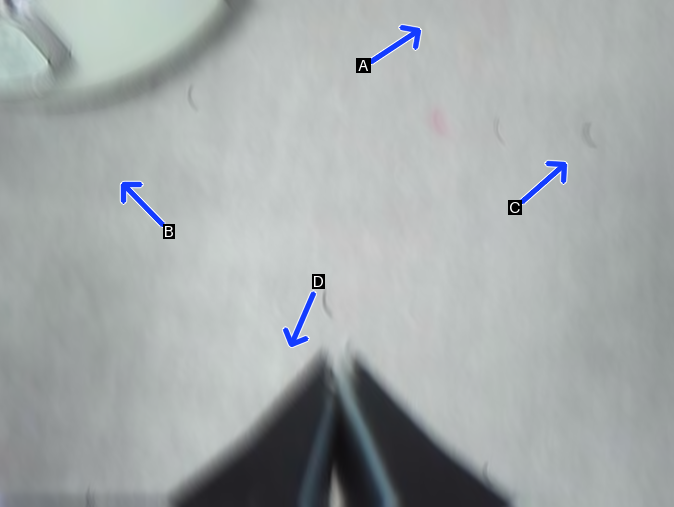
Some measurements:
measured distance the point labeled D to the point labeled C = 19 centimeters
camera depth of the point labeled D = 39 centimeters
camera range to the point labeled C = 41 centimeters
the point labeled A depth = 45 centimeters
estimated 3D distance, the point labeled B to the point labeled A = 21 centimeters
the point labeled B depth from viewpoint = 44 centimeters
